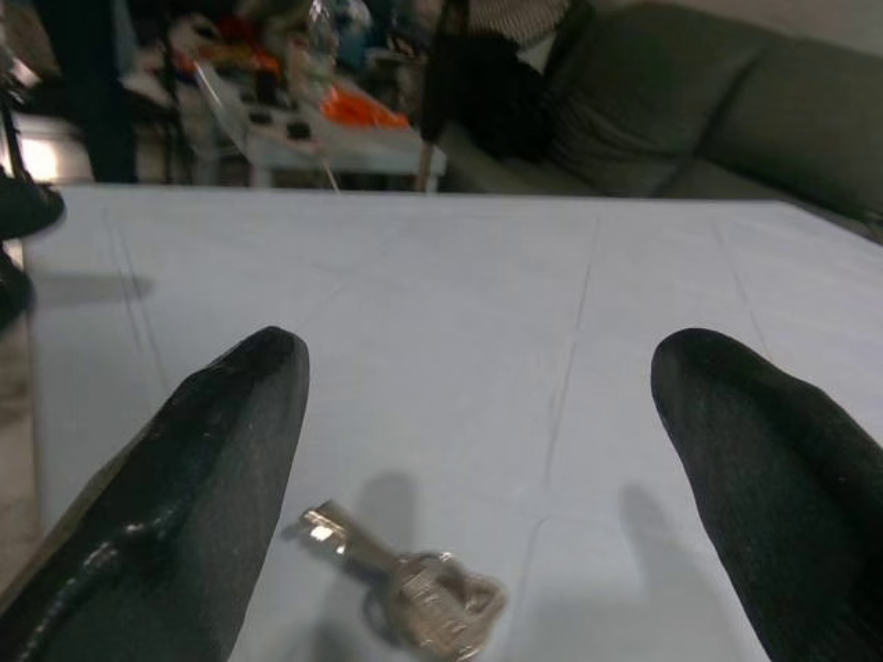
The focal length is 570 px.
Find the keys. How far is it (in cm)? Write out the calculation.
Location: (415, 590)
Opposite edges: (301, 524), (489, 635)
Size in the image = √((489 - 301)² + (635 - 524)²) = 218 px
Real size ≈ 5.9 cm
Depth = focal length × real size / size in the image = 570 × 5.9 / 218 = 15.4 cm
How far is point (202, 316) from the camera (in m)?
0.23
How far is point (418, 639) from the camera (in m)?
0.14
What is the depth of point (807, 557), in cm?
6.4
